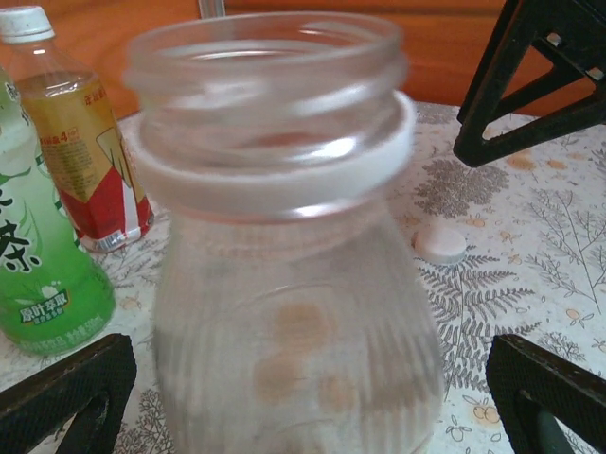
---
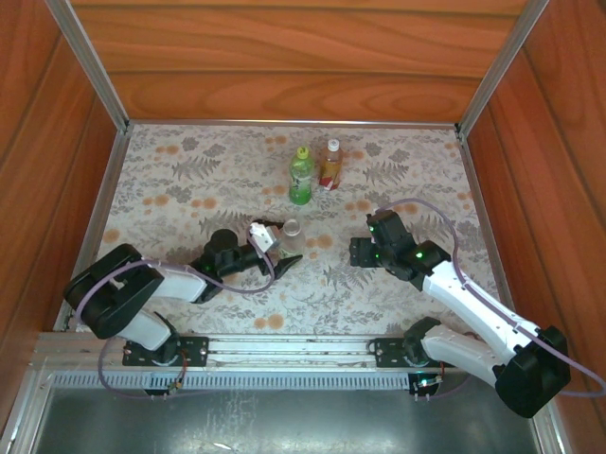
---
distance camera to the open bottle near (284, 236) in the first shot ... 32.5 cm
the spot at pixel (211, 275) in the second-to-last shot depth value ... 28.8 cm
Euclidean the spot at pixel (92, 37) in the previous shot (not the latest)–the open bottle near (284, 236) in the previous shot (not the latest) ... 48.8 cm
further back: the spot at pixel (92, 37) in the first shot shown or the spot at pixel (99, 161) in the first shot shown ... the spot at pixel (92, 37) in the first shot shown
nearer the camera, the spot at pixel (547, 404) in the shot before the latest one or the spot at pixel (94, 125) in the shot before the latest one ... the spot at pixel (547, 404) in the shot before the latest one
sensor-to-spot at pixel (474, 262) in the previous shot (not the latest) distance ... 29.5 cm
